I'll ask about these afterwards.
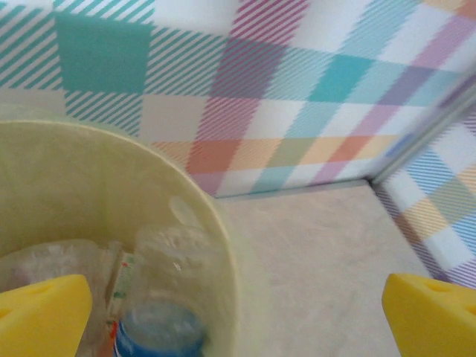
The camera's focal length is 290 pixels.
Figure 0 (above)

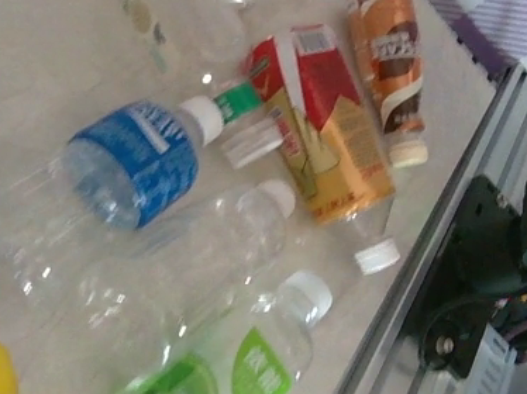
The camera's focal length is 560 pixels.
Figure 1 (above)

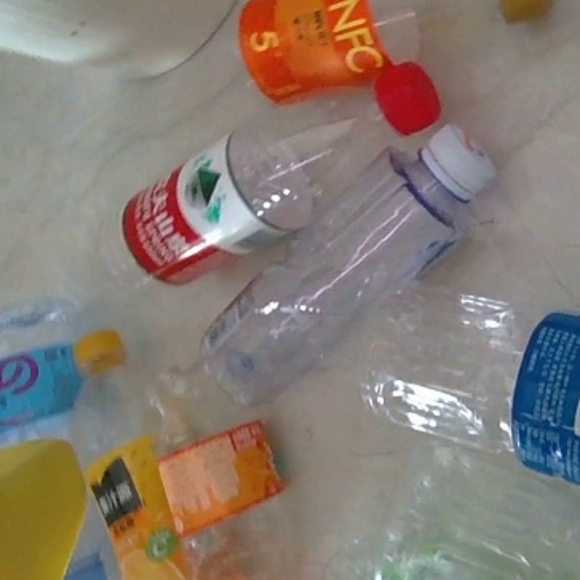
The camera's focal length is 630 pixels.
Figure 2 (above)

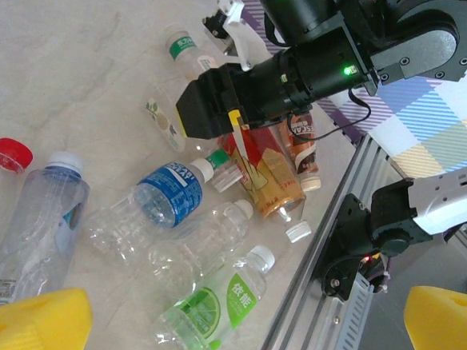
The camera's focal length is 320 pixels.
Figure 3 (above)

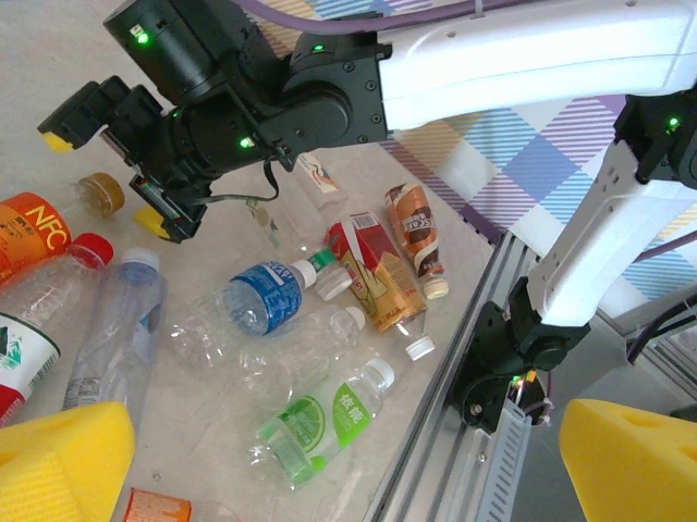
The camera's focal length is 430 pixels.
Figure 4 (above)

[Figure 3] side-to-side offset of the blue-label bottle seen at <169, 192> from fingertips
About 78 mm left, I think.
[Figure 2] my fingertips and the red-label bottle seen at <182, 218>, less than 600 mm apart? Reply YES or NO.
YES
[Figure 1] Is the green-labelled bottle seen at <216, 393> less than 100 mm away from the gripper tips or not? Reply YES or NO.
NO
